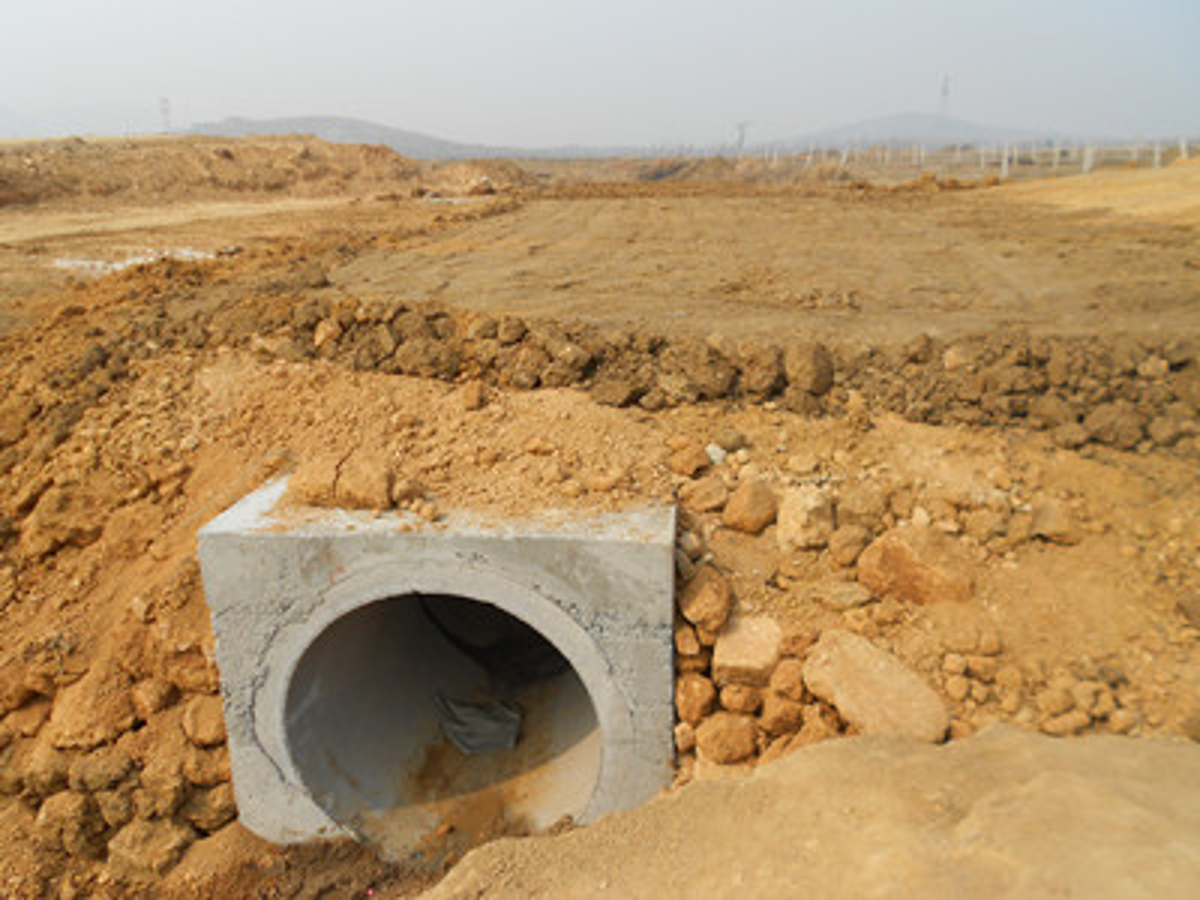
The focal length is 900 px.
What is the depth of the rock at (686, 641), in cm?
337.0
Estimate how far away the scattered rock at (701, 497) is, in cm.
355.0
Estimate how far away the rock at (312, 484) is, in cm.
342.0
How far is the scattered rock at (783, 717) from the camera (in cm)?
333.0
